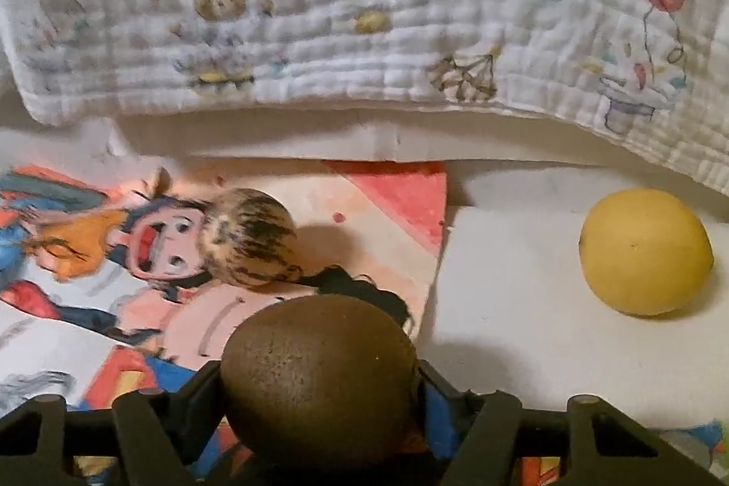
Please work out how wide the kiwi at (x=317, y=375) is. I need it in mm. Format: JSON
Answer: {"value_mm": 52}
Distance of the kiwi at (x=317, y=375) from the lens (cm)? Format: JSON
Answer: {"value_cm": 11.5}
